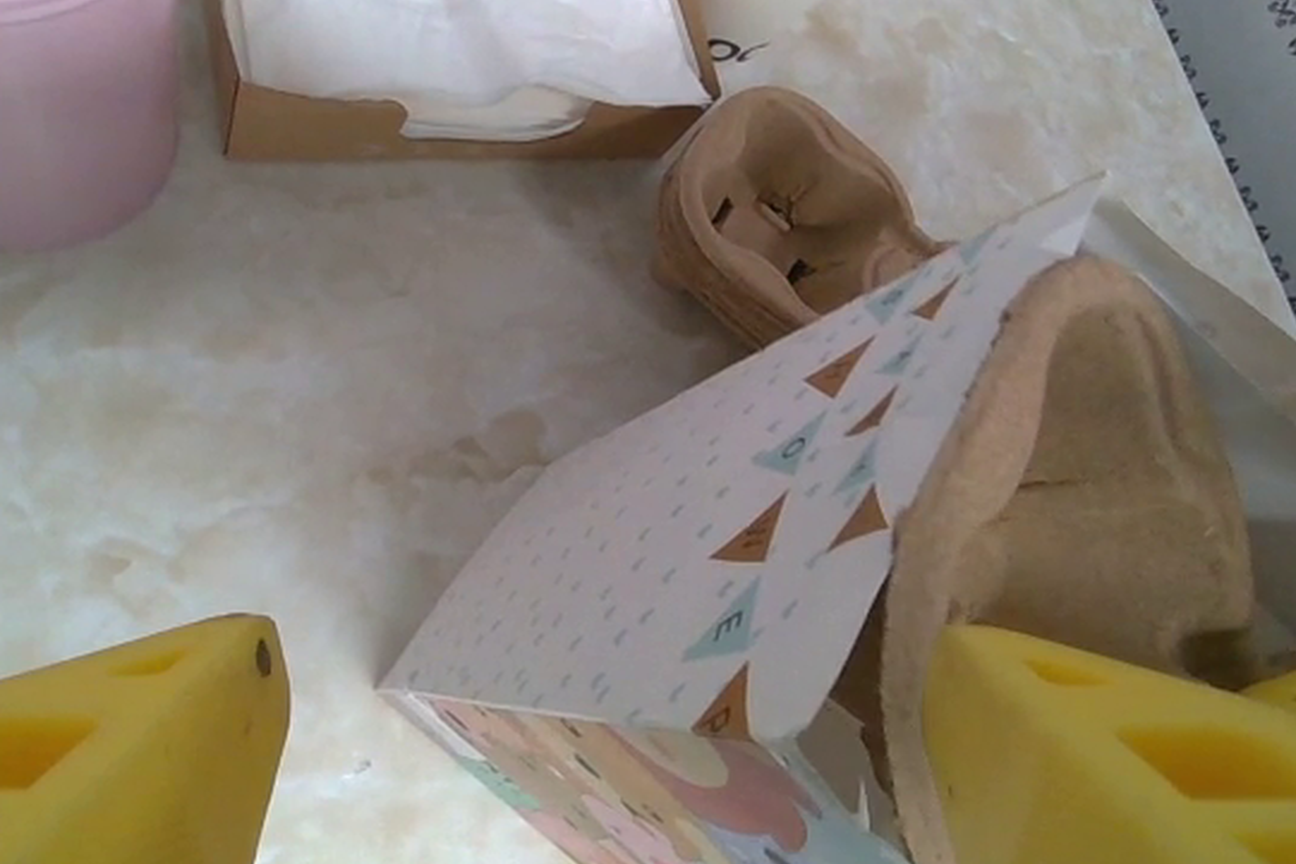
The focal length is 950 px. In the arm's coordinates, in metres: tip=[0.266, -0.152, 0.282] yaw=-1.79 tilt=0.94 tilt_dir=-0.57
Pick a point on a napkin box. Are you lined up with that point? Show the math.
Napkin box: at (267, 125)
Going straight down, the gripper lands at: (267, 706)
Error right in the image ~ -0.033 m
Error up in the image ~ 0.204 m
Image right, in the arm's axes = (cos(yaw), sin(yaw)) = (cos(-1.79), sin(-1.79)) = (-0.217, -0.976)
Image up, in the arm's axes = (-sin(yaw), cos(yaw)) = (0.976, -0.217)
Move = error right * image right + error up * image up = -0.033 * (-0.217, -0.976) + 0.204 * (0.976, -0.217) = (0.206, -0.012) m
Goal = tip + move = (0.266, -0.152) + (0.206, -0.012) = (0.472, -0.164) m
Distance to move = sqrt(0.206**2 + (-0.012)**2) = 0.206 m
Lined up (within 0.02 m)? 0.206 >= 0.02, so no
